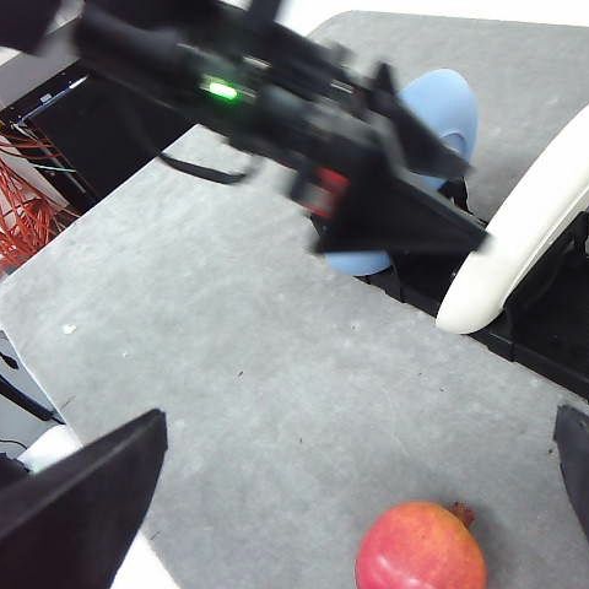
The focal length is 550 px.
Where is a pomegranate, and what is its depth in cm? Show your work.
Position in the image: (420, 545)
Edge pixels: (360, 544), (477, 544)
Span in the image = 477 - 360 = 117 px
Real span ≈ 7.2 cm
Depth = focal length × real span / span in the image = 550 × 7.2 / 117 = 33.8 cm
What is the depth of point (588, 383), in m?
0.408
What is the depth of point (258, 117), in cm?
25.2
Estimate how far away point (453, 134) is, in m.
0.460
